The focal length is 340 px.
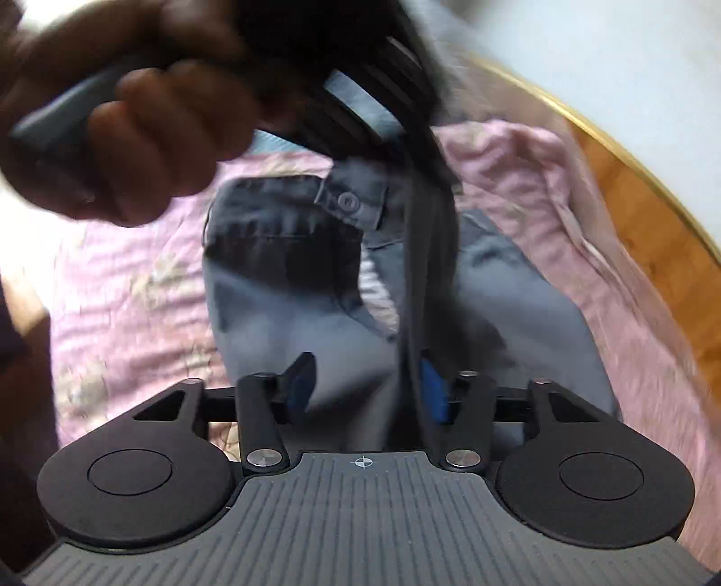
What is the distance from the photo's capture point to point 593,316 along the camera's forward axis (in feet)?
1.112

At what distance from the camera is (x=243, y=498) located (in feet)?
0.154

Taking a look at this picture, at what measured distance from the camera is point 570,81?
0.472m

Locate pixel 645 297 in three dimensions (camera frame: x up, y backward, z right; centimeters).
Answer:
(-0.7, -41.5, 44.9)

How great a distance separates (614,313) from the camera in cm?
36.5

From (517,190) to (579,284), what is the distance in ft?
0.666

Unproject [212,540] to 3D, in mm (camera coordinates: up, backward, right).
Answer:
(-36, -35, -23)

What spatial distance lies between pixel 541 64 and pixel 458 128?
267 mm

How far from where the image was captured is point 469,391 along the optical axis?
8.7 cm

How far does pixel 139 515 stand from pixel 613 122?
713 millimetres

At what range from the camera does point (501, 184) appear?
0.509m

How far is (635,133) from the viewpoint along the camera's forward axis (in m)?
0.407

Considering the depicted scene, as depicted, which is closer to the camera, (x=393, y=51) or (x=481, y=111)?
(x=393, y=51)

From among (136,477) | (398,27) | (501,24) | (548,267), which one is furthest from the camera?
(501,24)

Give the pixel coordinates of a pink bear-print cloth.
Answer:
(135,289)

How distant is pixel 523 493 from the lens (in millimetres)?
46

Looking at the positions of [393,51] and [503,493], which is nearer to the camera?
[503,493]

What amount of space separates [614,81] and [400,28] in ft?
1.962
